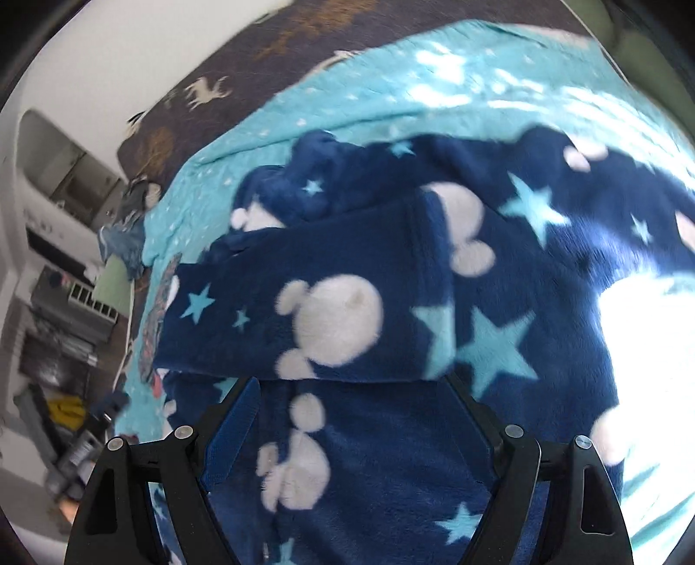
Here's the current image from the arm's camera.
Depth to the spot at x=348, y=204, please.
22.3 cm
From this vantage point, how far off is the spot at x=401, y=421?
13.0 cm
6 cm: is the spot at x=552, y=226 farther than that from the camera?
yes
How much distance lies between the spot at x=348, y=204 and the spot at x=468, y=441, point to point?
20.3 cm
Is the spot at x=316, y=257 less than 8 cm away from where the picture was taken?
no
How far away from the viewer does the spot at x=520, y=298 sit?
12.3 cm
Report the depth difference of the spot at x=277, y=443 with respect to the spot at x=468, y=441.
7.9 cm
